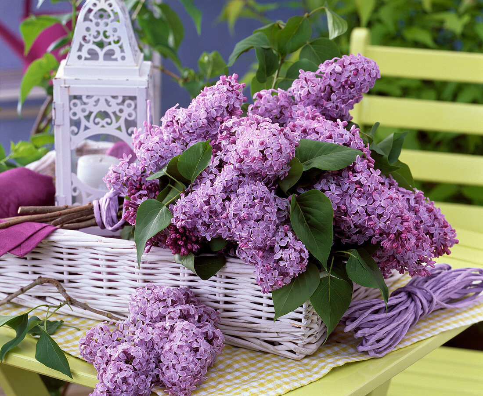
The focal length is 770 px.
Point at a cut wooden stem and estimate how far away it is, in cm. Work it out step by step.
Pixel: (42, 209)
Edges: (18, 211), (78, 207)
Size in the image = sqrt((78 - 18)^2 + (211 - 207)^2) = 60 px
Real size: about 10.2 cm
Distance from the camera = focal length * real size / size in the image = 770 * 10.2 / 60 = 130.9 cm
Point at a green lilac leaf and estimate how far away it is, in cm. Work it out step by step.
Pixel: (313, 222)
Edges: (305, 192), (326, 269)
Size in the image = sqrt((326 - 305)^2 + (269 - 192)^2) = 80 px
Real size: about 10.7 cm
Distance from the camera = focal length * real size / size in the image = 770 * 10.7 / 80 = 103.0 cm
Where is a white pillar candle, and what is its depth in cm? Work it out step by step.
Pixel: (95, 169)
Edges: (80, 180), (112, 155)
Size in the image = sqrt((112 - 80)^2 + (180 - 155)^2) = 41 px
Real size: about 7.3 cm
Distance from the camera = focal length * real size / size in the image = 770 * 7.3 / 41 = 137.1 cm
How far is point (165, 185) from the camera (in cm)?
113.1
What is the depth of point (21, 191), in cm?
139.2
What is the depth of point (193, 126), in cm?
111.5
